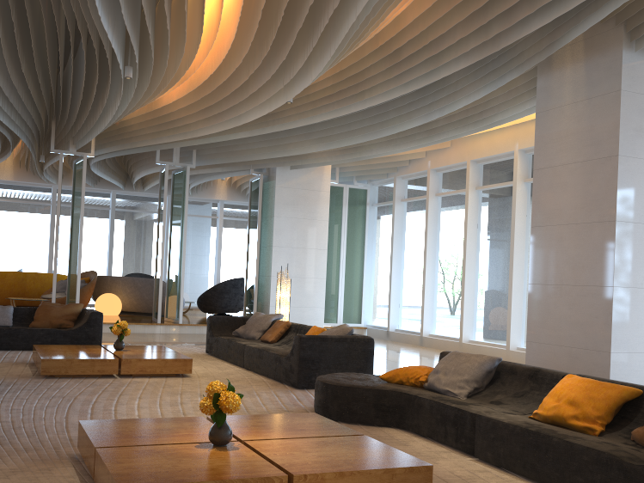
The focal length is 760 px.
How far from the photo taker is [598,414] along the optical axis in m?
4.61

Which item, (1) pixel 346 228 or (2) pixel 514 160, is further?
(1) pixel 346 228

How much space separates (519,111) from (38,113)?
28.7ft

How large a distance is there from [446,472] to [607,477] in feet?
3.46

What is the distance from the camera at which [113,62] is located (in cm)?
1195

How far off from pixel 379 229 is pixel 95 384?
10323mm

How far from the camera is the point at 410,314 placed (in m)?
15.8

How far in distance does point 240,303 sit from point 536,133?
40.1 feet

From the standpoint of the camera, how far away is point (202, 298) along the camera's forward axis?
746 inches

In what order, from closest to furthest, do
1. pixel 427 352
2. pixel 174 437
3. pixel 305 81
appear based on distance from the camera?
pixel 174 437, pixel 305 81, pixel 427 352

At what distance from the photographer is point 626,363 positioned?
7161 millimetres

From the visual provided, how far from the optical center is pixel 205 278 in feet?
76.1

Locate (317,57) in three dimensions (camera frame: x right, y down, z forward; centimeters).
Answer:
(-5, -209, 874)

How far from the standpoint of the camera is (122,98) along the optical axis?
1174cm

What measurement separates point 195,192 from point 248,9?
45.2 feet

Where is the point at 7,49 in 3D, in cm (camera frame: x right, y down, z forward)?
(-398, -243, 989)

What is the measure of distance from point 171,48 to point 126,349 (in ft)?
13.8

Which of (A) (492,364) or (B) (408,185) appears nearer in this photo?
(A) (492,364)

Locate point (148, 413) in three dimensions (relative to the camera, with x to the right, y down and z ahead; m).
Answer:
(-1.43, 1.42, 6.28)

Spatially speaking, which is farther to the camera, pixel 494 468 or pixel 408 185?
pixel 408 185

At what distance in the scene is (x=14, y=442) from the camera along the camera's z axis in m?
5.05

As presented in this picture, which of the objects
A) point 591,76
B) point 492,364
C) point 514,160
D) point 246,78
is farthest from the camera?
point 514,160

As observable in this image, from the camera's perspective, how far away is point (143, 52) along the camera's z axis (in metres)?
11.0
